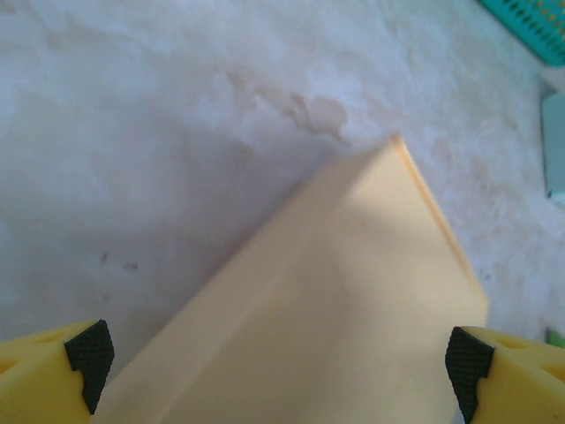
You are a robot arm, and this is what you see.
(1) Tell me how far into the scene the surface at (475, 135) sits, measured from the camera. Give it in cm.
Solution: Depth: 27.3cm.
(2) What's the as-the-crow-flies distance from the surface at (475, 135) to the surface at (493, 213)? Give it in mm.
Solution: Roughly 63mm.
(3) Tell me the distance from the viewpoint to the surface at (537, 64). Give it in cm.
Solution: The depth is 36.0cm.
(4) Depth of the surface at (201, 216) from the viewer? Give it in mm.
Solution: 151mm, roughly.
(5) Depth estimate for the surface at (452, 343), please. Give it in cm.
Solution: Roughly 9.2cm.
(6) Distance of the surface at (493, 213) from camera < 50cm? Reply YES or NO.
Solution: YES
